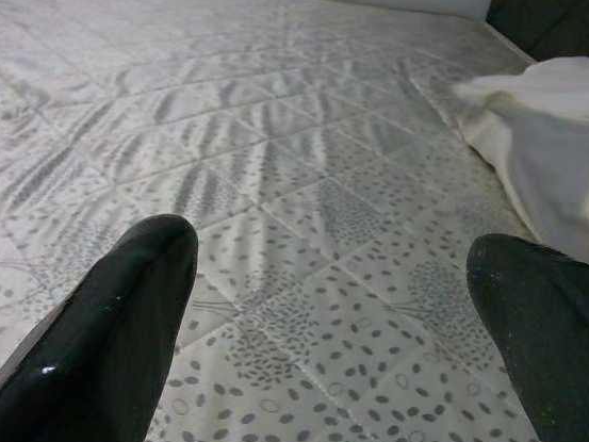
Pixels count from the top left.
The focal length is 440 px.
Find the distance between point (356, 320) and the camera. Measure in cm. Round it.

34 centimeters

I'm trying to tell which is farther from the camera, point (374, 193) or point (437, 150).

point (437, 150)

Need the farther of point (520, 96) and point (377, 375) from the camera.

point (520, 96)

